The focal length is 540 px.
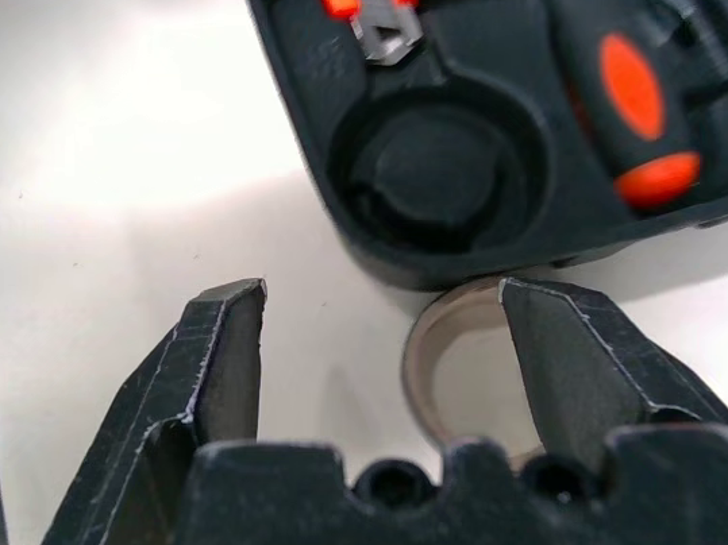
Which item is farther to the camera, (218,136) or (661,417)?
(218,136)

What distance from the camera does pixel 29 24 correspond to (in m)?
0.174

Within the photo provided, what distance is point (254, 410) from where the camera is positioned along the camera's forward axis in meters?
0.110

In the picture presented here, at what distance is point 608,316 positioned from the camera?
79 mm

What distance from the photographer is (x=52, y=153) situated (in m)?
0.158

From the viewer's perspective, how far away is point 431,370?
13.5 centimetres

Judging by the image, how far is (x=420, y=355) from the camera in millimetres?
136

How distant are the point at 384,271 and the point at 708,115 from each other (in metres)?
0.100

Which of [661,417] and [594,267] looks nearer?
[661,417]

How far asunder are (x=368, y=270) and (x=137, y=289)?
63mm

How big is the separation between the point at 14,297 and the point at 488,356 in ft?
0.420

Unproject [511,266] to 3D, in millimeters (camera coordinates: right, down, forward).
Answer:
(33, -1, 122)

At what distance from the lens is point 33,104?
0.164 meters

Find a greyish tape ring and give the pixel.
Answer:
(440, 364)

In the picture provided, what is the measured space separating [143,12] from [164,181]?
65 millimetres

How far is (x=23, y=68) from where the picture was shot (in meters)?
0.168

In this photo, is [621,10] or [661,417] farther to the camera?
[621,10]

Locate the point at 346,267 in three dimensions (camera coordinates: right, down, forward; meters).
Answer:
(-0.005, -0.001, 0.145)
